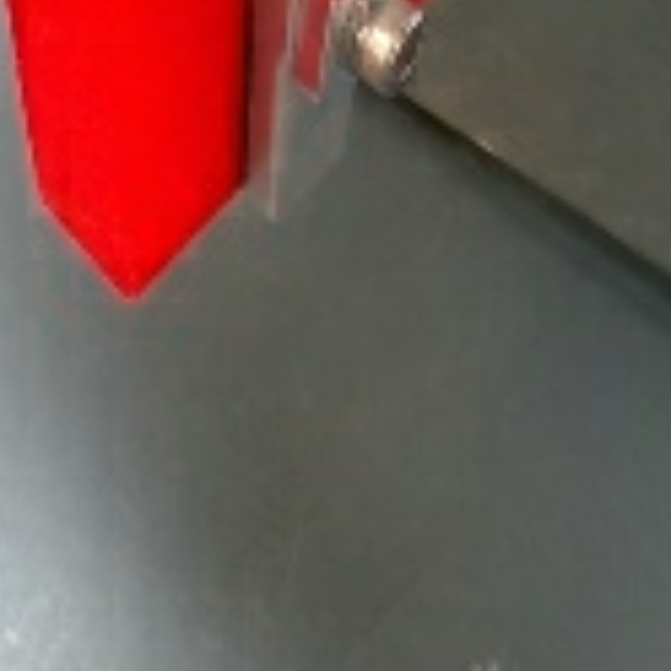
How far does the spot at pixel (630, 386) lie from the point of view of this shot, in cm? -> 26.2 cm
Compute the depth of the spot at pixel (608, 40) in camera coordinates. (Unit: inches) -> 10.4 in
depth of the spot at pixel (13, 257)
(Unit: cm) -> 24.2 cm
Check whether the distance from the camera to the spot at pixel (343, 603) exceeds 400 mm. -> no
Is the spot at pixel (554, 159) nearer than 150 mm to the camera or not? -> no
